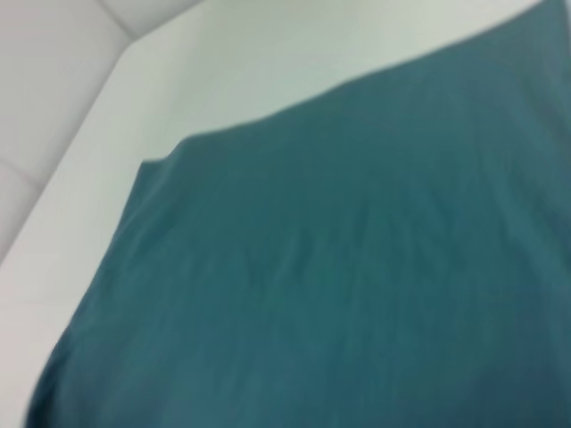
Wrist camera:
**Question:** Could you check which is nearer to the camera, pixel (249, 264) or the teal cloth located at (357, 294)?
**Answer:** When pixel (249, 264) and the teal cloth located at (357, 294) are compared by distance to the camera, the closer is the teal cloth located at (357, 294).

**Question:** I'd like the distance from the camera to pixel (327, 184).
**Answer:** Pixel (327, 184) lies at roughly 19.1 in from the camera.

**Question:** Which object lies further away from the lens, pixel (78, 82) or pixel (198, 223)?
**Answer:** Out of pixel (78, 82) and pixel (198, 223), the one further from the camera is pixel (78, 82).

